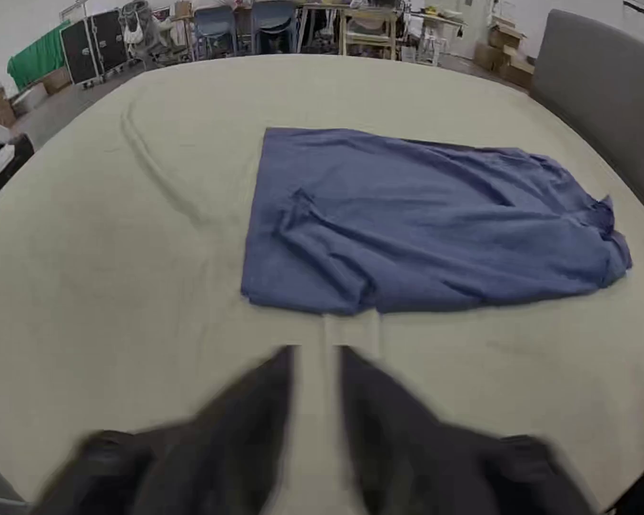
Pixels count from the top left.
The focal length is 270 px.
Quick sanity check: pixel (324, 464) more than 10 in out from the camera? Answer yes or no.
no

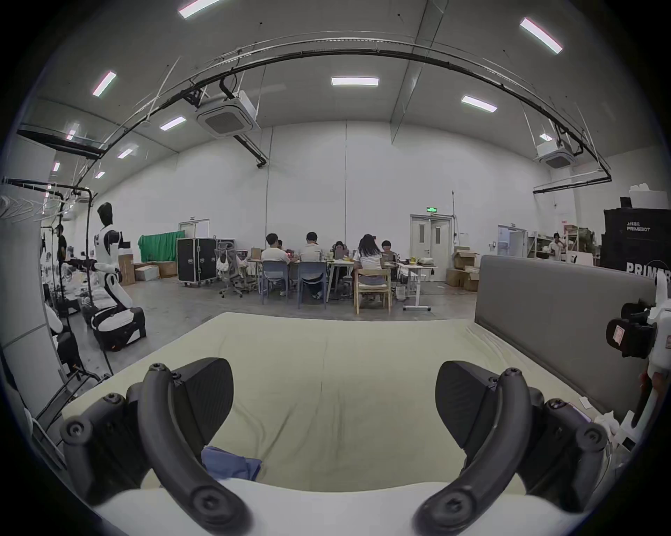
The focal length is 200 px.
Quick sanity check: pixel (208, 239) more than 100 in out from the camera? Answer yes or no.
yes

